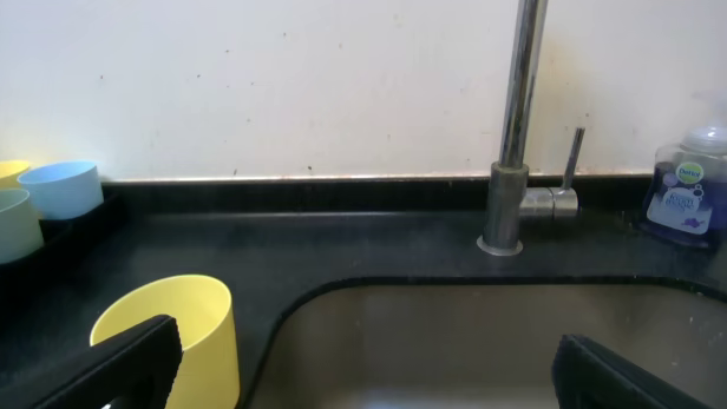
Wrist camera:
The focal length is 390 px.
**Question:** Can you measure the soap bottle near (x=693, y=187) to pixel (x=624, y=317)? Report lengths in cm. Round it.
**Answer:** The distance of the soap bottle near (x=693, y=187) from pixel (x=624, y=317) is about 16 centimeters.

**Question:** From the camera, how far is the soap bottle near (x=693, y=187)? Report lengths in cm. Round it.
**Answer:** The z-distance from the camera to the soap bottle near (x=693, y=187) is 40 centimeters.

**Question:** The yellow cup near (x=208, y=369) and pixel (x=633, y=290): distance? Report lengths in cm. Round it.
**Answer:** As the crow flies, the yellow cup near (x=208, y=369) to pixel (x=633, y=290) is 39 centimeters.

**Question:** Depth of the yellow cup near (x=208, y=369) from the viewer? Report lengths in cm. Round it.
**Answer:** The distance between the camera and the yellow cup near (x=208, y=369) comes out to 22 centimeters.

**Question:** I'm checking: pixel (x=248, y=389) further than 20 centimeters from the camera?
**Answer:** yes

**Question:** Give the depth of pixel (x=549, y=21) relative to the camera. Report lengths in cm. Round it.
**Answer:** The distance between the lens and pixel (x=549, y=21) is 43 centimeters.

**Question:** depth from camera for pixel (x=19, y=259)
Report lengths in cm. Round it.
**Answer:** The distance from the camera to pixel (x=19, y=259) is 38 centimeters.

**Question:** From where this photo was taken, how far away is pixel (x=358, y=312)? Report lengths in cm. Round it.
**Answer:** By my estimate, pixel (x=358, y=312) is 39 centimeters from the camera.

